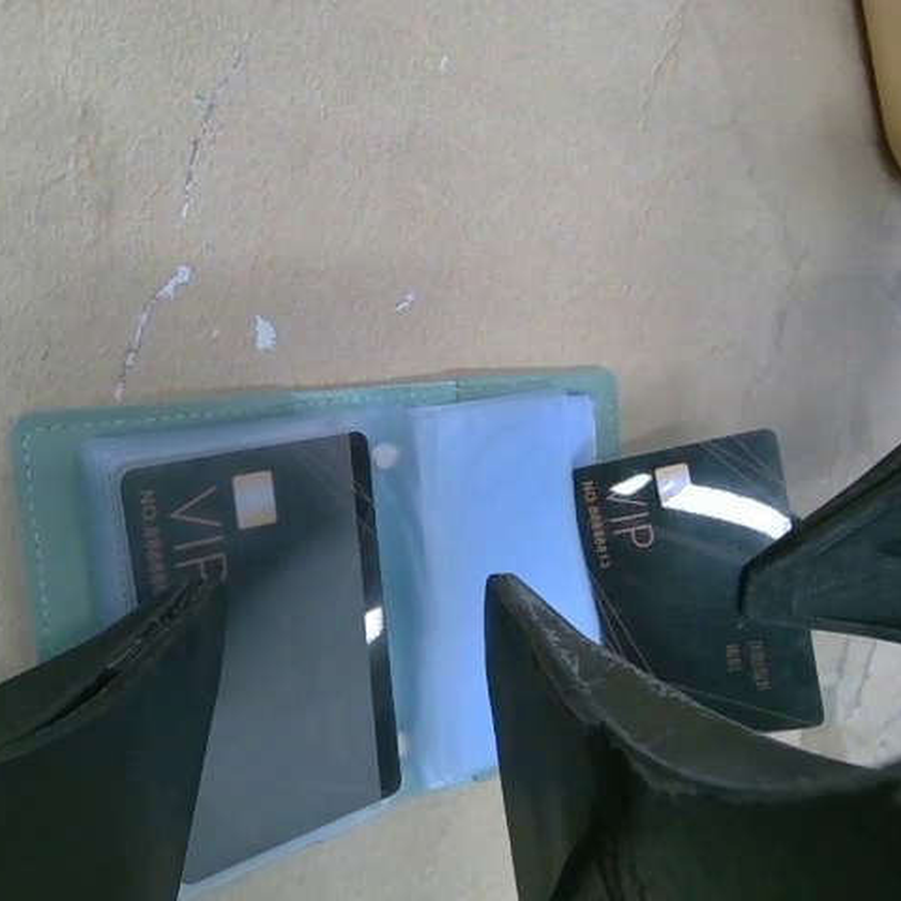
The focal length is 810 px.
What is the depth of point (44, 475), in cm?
15.2
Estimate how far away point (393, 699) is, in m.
0.18
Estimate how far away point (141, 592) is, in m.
0.15
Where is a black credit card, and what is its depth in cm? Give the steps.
Location: (250, 520)
Edges: (240, 452), (304, 833)
Span in pixels = √((304 − 240)² + (833 − 452)²) = 386 px
True span ≈ 8.3 cm
Depth = focal length × true span / span in pixels = 810 × 8.3 / 386 = 17.4 cm
